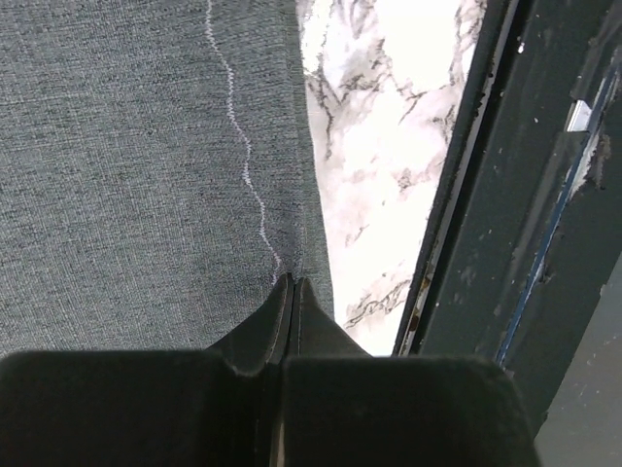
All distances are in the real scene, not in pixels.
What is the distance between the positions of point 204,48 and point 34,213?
92mm

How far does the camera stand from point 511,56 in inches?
7.16

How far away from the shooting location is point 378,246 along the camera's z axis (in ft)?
0.635

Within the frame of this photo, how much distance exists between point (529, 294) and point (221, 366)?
9.40 inches

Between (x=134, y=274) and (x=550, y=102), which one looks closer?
(x=134, y=274)

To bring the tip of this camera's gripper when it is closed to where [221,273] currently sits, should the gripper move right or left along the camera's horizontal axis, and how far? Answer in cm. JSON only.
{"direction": "left", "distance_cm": 3.6}

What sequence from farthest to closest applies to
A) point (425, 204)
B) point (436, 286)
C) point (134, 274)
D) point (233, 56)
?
point (436, 286) → point (425, 204) → point (134, 274) → point (233, 56)

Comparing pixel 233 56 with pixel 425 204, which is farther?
pixel 425 204

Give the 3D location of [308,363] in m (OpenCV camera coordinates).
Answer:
(0.000, 0.011, 0.033)

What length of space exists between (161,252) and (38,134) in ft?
0.204

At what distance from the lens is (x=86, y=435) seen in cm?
2.9

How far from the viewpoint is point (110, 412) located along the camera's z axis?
1.19 inches

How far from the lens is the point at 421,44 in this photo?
16.6cm

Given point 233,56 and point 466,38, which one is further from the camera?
point 466,38

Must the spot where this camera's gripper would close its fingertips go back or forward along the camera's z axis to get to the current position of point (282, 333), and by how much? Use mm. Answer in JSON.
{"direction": "back", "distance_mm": 59}

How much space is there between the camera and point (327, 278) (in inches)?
7.49

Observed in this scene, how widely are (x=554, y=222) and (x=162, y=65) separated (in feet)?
0.712

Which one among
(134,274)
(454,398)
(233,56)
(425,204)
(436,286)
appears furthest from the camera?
(436,286)

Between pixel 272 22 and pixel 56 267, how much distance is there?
13.1 centimetres

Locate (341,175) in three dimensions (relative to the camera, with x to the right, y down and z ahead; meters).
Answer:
(0.013, -0.029, 0.176)

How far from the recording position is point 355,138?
172 mm

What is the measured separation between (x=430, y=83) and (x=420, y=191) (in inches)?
1.98

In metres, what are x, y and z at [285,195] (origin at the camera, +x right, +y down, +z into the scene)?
(-0.013, -0.019, 0.170)

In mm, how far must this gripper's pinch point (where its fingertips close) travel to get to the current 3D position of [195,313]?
60

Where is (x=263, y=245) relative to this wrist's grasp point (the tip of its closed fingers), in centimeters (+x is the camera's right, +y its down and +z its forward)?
(-1.6, -1.5, 2.6)

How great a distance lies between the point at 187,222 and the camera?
16.3 cm

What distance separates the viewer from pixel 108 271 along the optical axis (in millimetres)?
162
